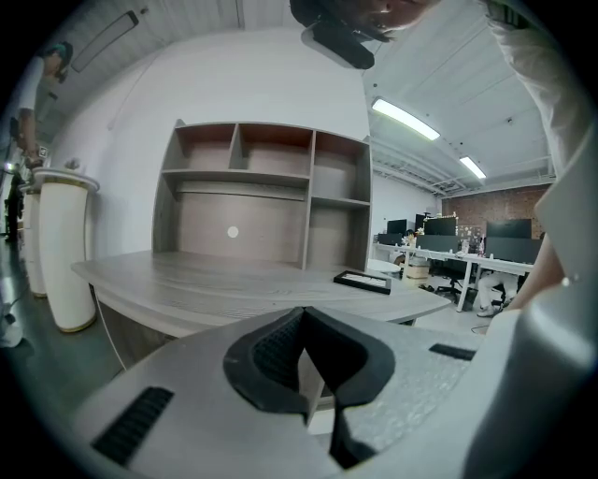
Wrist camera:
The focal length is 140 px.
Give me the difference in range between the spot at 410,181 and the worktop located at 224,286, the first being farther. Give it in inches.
123.4 inches

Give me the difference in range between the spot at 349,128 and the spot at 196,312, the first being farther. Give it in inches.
18.3 inches

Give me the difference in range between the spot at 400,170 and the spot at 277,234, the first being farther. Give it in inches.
102.5 inches

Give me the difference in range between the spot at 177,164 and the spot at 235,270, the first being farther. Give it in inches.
3.2 inches

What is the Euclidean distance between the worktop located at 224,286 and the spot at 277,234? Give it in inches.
14.3 inches

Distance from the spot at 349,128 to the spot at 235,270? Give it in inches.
34.7 inches

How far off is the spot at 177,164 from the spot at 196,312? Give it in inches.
27.3 inches

